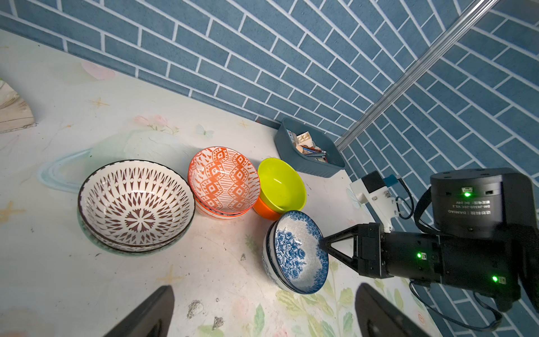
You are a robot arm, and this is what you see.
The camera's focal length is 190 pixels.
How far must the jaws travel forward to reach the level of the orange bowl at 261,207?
~22.7 cm
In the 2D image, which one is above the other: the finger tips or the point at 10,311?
the finger tips
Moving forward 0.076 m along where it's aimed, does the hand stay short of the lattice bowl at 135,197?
yes
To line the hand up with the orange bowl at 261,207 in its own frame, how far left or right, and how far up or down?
left 0.4 cm, then down 11.2 cm
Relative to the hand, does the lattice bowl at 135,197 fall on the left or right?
left
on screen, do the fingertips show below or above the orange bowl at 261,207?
below
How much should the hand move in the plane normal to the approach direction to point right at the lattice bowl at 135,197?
left 17.4 cm, then down 4.7 cm
